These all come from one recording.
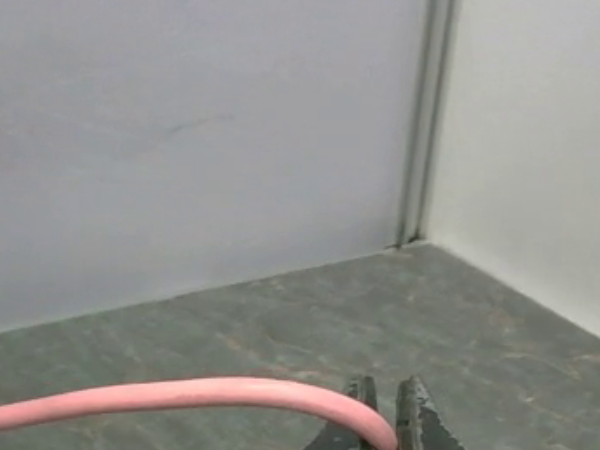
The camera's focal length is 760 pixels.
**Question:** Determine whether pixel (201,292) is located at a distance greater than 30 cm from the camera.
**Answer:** Yep

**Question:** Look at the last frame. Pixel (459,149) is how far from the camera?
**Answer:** 91.4 cm

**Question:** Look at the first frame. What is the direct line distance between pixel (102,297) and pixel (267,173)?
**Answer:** 22.2 cm

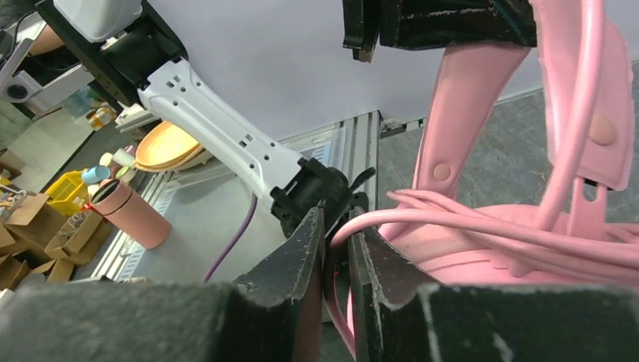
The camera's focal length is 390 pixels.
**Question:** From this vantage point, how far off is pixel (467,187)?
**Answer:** 50.7 cm

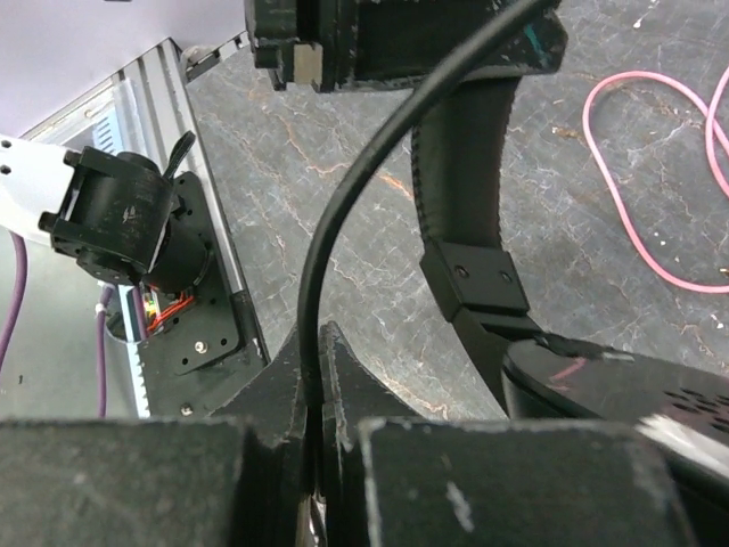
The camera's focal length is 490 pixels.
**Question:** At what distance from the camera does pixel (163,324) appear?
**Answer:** 43.1 cm

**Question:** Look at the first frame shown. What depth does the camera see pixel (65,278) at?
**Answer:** 78.4 cm

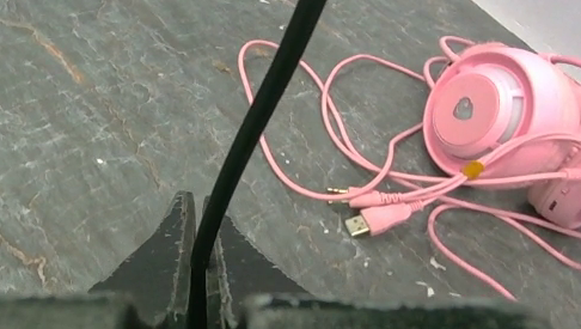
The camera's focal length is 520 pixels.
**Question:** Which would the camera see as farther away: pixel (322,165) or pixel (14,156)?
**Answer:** Pixel (322,165)

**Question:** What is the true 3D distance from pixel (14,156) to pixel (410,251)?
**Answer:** 26.1 cm

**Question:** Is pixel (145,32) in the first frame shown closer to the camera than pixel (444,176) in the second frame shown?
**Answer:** Nope

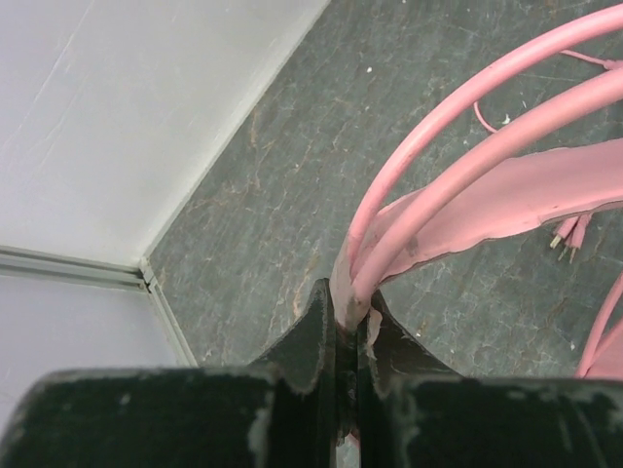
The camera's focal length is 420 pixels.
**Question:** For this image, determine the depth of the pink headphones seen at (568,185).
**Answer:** 9.9 cm

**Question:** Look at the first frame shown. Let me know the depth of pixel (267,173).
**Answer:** 86.5 cm

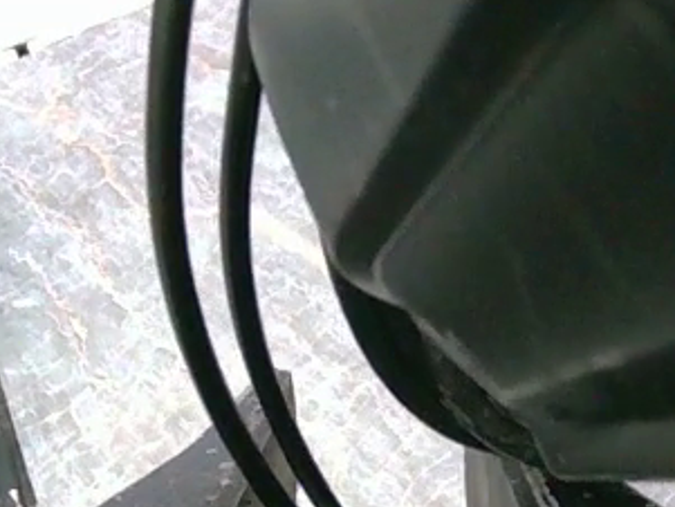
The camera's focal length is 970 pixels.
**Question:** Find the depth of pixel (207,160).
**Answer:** 55.2 cm

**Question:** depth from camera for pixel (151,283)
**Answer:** 49.4 cm

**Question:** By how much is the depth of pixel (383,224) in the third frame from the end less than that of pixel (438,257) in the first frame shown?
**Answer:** 54.9 cm

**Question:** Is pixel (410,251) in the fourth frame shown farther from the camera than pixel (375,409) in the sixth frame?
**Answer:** Nope

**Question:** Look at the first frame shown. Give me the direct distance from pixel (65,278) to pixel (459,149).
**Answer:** 46.9 cm

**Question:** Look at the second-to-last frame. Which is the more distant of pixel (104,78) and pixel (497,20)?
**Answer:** Pixel (104,78)

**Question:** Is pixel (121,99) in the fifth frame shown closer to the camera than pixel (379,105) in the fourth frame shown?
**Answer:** Nope

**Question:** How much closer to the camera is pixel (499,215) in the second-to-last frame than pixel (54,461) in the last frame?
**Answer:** 33.6 cm

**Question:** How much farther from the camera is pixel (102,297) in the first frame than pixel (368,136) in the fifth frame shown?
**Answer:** 29.4 cm

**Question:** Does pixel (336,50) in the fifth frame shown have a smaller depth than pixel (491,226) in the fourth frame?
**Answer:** Nope

